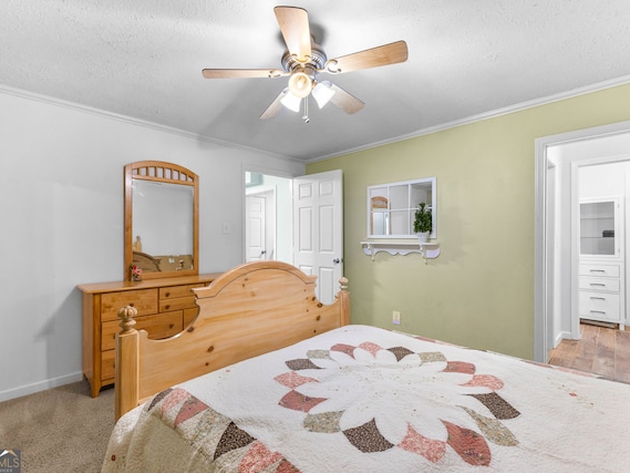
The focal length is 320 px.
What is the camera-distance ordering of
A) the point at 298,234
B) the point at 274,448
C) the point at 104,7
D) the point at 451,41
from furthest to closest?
the point at 298,234
the point at 451,41
the point at 104,7
the point at 274,448

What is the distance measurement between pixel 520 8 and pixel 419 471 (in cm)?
198

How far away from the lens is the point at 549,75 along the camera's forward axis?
2207mm

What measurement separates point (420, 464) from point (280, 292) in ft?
3.92

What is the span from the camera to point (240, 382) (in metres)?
1.21

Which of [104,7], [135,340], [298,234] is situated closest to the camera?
[135,340]

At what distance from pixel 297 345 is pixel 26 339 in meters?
2.19

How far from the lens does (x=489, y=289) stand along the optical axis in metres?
2.86

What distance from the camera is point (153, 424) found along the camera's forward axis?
106 centimetres

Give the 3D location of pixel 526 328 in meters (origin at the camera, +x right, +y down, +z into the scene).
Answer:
(1.72, 0.75, 2.66)

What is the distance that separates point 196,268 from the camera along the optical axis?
3262 millimetres

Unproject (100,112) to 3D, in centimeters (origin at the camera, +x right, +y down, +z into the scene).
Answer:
(-183, -105, 266)

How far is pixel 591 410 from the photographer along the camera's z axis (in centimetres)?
106

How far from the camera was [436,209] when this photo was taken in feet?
10.5

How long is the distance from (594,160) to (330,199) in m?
2.87

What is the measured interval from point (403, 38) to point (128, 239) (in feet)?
8.69

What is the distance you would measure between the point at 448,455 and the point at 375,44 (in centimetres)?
193

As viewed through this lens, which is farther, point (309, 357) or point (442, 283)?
point (442, 283)

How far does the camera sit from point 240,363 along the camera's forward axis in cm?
141

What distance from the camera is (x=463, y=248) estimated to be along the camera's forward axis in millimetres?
3010

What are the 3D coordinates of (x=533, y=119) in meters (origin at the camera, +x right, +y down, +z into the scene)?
(1.75, -0.94, 2.64)

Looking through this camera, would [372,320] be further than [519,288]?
Yes

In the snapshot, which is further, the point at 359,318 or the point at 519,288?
the point at 359,318
